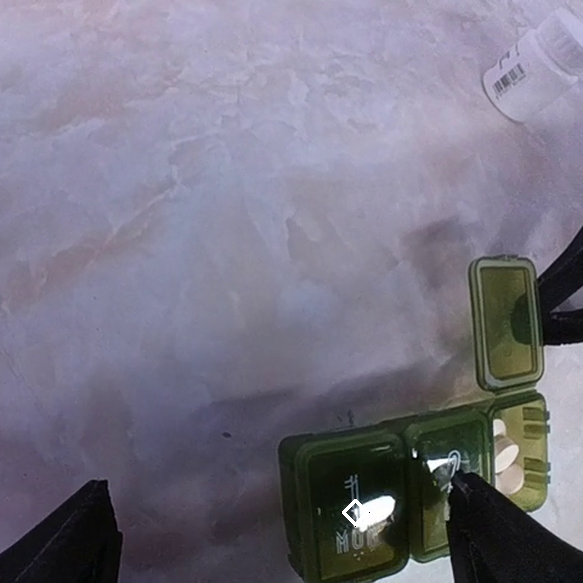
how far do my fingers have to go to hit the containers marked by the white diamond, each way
Right 0.7in, down 0.0in, back 0.1in.

